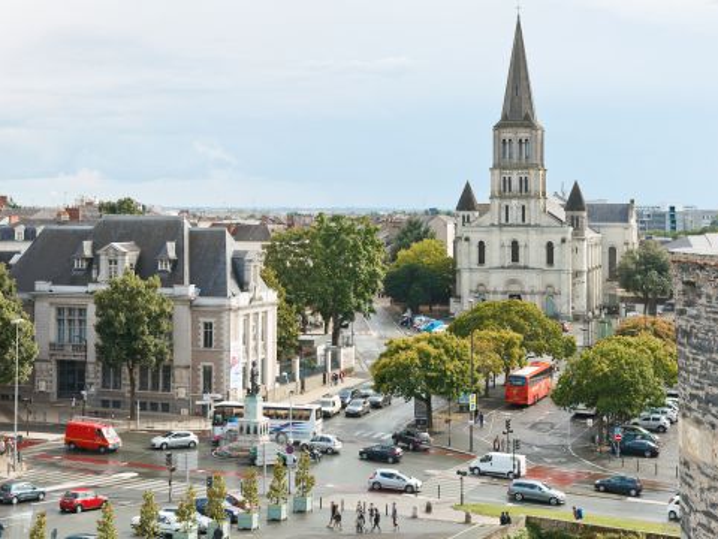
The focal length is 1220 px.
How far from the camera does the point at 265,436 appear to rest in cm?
6410

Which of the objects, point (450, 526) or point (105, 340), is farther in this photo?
point (105, 340)

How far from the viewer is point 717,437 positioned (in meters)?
16.0

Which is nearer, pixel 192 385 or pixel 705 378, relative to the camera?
pixel 705 378

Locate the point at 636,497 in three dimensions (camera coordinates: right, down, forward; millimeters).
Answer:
(12584, 10349, 55494)

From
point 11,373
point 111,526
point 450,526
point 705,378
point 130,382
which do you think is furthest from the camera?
point 130,382

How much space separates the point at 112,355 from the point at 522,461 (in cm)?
2615

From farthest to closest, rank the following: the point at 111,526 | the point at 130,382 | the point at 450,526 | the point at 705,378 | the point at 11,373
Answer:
the point at 130,382 > the point at 11,373 > the point at 450,526 > the point at 111,526 > the point at 705,378

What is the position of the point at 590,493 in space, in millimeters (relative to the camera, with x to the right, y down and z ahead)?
(10635, 10295, 56266)

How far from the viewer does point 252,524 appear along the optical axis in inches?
1879

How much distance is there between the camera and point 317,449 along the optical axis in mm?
64468

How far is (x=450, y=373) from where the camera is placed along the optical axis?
69062 millimetres

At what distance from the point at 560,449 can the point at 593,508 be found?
13900 millimetres

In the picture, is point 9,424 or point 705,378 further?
point 9,424

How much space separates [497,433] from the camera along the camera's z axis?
71.1m

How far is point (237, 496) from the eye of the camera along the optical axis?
5218 centimetres

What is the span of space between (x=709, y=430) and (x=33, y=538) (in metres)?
25.9

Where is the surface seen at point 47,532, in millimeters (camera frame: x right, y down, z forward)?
(-12147, 10225, 47162)

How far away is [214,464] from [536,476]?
16111mm

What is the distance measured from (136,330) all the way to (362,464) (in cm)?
1793

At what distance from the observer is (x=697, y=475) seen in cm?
1655

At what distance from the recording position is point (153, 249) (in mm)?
78613

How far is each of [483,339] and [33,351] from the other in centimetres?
2990
